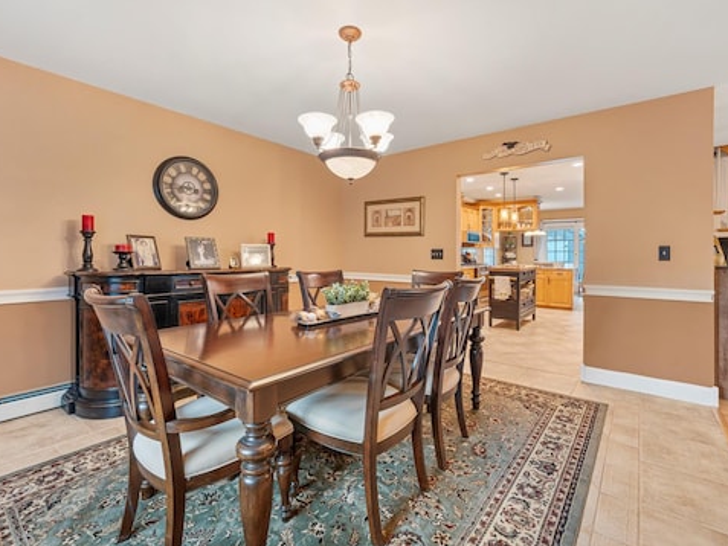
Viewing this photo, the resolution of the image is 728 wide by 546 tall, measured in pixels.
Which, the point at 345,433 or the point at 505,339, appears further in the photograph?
the point at 505,339

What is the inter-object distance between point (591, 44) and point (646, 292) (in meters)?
1.97

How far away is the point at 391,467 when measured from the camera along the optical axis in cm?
186

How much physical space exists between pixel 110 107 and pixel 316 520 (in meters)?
3.27

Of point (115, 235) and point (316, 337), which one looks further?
point (115, 235)

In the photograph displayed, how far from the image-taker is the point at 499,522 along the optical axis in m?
1.47

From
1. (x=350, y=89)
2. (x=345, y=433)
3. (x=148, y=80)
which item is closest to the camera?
(x=345, y=433)

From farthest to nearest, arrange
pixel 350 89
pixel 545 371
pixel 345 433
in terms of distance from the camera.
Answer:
pixel 545 371 → pixel 350 89 → pixel 345 433

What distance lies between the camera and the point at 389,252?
15.0 feet

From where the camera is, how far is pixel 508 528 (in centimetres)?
144

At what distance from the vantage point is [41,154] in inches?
101

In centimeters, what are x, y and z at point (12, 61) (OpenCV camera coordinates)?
(-237, -143, 246)

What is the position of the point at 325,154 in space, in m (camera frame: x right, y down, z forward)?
(-0.21, -0.67, 2.03)

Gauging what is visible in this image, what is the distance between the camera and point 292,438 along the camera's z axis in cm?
159

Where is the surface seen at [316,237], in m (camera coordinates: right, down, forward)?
(-0.61, -0.46, 4.64)

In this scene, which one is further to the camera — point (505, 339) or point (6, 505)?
point (505, 339)

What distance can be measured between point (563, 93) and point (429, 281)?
71.8 inches

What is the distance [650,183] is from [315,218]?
3.44 m

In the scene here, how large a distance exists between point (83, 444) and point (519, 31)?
3.52m

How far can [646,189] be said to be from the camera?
2.89 meters

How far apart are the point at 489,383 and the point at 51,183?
3719 millimetres

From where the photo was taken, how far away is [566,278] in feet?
24.0

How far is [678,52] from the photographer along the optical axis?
2239 mm
